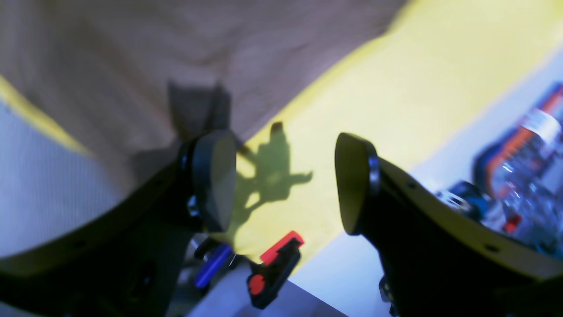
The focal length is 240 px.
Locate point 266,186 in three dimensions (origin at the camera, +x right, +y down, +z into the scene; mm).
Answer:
(-16, 30, 255)

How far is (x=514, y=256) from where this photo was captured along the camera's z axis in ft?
0.160

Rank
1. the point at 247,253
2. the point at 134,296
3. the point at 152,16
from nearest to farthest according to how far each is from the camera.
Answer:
the point at 134,296 → the point at 152,16 → the point at 247,253

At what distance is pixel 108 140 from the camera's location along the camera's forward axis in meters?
0.179

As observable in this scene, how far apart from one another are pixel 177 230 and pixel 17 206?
0.636ft

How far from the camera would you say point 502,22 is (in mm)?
250

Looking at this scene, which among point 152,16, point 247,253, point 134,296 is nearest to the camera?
point 134,296

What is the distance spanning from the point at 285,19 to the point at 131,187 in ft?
0.604

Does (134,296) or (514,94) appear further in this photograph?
(514,94)

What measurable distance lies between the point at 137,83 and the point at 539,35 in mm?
435

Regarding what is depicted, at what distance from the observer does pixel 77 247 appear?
0.052m

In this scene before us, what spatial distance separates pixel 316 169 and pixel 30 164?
0.238 m

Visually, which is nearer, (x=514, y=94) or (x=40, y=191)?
(x=40, y=191)

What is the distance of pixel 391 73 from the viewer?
0.235 metres

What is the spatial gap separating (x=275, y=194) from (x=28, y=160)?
0.201 meters

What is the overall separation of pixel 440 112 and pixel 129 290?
33.7cm

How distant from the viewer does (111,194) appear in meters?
0.201

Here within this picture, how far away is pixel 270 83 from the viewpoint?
0.653 feet

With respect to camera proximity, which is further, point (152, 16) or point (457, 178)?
point (457, 178)

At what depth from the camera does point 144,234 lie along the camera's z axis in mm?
65

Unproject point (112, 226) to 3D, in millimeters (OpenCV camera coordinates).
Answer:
(-43, 17, 60)

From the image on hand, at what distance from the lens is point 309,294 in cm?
37.3

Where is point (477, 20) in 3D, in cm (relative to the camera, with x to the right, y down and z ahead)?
(19.5, -13.8, 23.7)
